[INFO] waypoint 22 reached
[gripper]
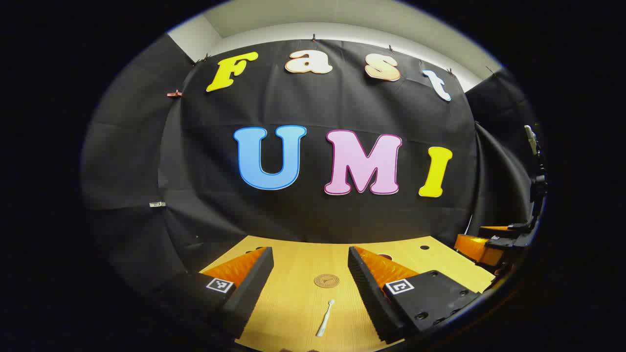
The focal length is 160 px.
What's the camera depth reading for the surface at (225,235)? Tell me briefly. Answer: About 704 mm from the camera.
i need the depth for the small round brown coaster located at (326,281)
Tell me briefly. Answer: Close to 449 mm.
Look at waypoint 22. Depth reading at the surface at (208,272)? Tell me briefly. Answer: Its depth is about 80 mm.
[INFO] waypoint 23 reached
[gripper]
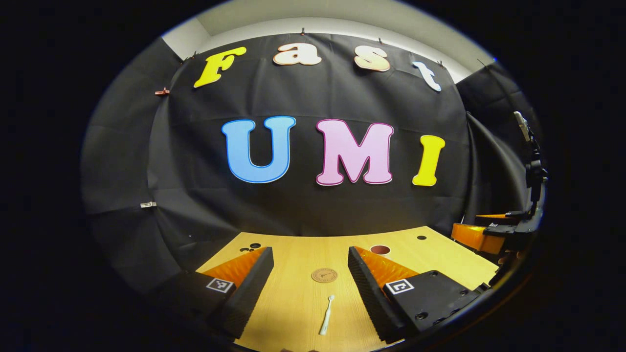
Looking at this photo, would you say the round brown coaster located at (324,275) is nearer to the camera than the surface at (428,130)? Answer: Yes
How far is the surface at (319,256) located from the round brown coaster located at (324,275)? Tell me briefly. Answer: Estimated: 134 mm.
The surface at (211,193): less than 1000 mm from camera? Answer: Yes
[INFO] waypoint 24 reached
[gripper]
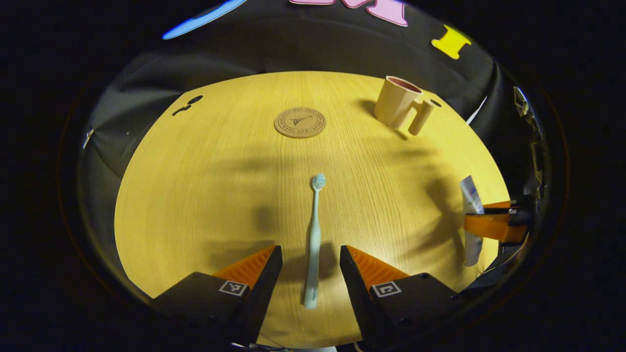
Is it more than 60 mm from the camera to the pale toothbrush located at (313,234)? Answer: Yes
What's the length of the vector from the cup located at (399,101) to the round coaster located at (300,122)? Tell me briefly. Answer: 182 mm
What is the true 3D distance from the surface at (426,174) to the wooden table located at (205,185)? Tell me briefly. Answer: Looks like 331 mm.
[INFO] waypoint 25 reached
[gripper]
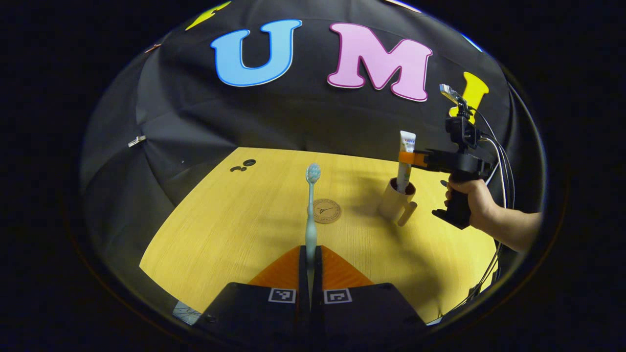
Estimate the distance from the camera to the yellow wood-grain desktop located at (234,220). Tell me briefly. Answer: I'd estimate 352 mm.
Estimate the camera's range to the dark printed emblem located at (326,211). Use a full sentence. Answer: The dark printed emblem located at (326,211) sits about 398 mm away.
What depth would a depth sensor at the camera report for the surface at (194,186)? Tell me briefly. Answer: I'd estimate 630 mm.
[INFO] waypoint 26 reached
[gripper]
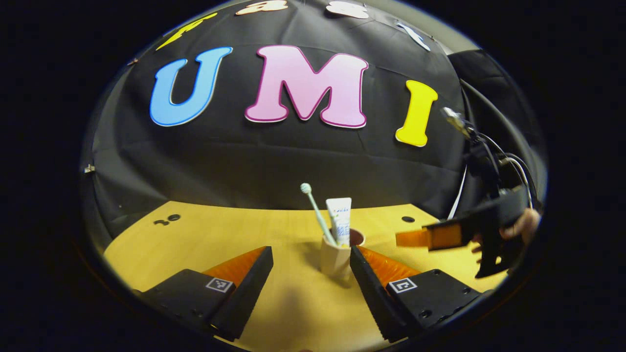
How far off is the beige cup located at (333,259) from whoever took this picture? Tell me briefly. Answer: About 229 mm.
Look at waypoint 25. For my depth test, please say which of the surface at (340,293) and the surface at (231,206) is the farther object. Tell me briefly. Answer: The surface at (231,206) sits farther back.
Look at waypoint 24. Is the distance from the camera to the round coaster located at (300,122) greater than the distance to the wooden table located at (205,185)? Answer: Yes
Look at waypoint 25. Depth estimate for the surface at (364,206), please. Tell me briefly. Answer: 418 mm or so.
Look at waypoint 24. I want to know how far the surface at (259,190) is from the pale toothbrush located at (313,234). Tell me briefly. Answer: Roughly 86 mm in a straight line.
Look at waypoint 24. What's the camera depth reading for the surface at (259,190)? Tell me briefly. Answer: About 179 mm.
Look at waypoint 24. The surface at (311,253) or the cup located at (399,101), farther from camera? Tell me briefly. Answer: The cup located at (399,101) is farther.
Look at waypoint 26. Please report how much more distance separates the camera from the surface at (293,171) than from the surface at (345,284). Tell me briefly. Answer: That's about 254 mm.
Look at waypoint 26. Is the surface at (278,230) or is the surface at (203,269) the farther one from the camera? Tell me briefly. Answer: I'd go with the surface at (278,230).
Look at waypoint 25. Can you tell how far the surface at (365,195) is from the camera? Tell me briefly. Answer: That's 459 mm.
